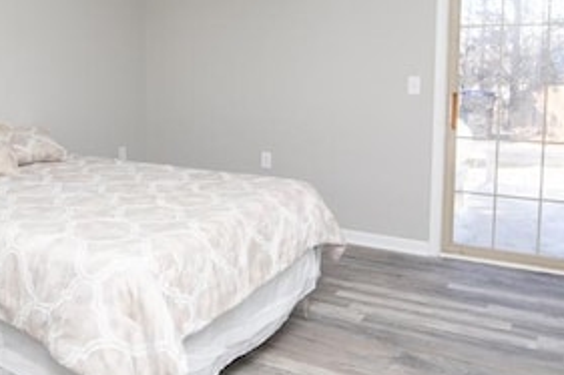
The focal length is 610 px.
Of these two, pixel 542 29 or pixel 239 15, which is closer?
pixel 542 29

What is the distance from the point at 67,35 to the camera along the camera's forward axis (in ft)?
13.9

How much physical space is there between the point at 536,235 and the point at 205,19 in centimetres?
286

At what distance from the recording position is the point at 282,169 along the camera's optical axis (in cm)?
475

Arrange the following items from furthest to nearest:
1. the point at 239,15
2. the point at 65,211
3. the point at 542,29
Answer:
the point at 239,15 > the point at 542,29 > the point at 65,211

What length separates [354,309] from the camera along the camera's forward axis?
343 centimetres

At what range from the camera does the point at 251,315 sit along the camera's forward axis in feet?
9.14

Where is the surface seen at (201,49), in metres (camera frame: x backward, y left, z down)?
(-4.87, 0.67, -1.15)

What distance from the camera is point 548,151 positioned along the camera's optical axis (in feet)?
13.4

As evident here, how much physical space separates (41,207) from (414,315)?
1.99 metres

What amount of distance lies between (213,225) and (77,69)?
8.22 feet

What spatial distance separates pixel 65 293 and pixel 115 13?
3.25 meters

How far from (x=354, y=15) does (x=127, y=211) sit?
8.01ft

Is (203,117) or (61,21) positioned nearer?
(61,21)

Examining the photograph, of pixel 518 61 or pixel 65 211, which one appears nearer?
pixel 65 211

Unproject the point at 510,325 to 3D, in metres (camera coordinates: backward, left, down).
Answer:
(-3.31, -1.12, 0.67)

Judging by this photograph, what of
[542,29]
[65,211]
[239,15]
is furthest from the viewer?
[239,15]

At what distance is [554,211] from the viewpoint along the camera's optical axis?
4168 millimetres

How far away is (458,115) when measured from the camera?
13.8ft

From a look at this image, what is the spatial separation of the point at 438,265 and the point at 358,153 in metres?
0.92

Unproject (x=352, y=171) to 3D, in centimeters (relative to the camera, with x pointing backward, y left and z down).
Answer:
(-451, -49, -13)

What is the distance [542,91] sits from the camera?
403cm

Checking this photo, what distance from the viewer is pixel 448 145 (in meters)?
4.24
